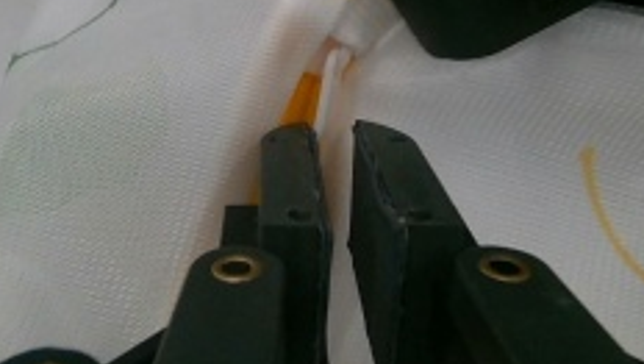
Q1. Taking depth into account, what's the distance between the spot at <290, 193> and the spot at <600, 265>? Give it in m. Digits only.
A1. 0.096

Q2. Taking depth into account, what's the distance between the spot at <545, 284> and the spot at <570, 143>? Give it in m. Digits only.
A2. 0.119

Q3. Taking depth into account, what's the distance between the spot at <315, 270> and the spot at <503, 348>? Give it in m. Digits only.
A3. 0.027

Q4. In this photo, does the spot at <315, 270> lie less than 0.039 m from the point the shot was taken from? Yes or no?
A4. No.

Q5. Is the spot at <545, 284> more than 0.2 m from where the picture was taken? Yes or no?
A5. No.

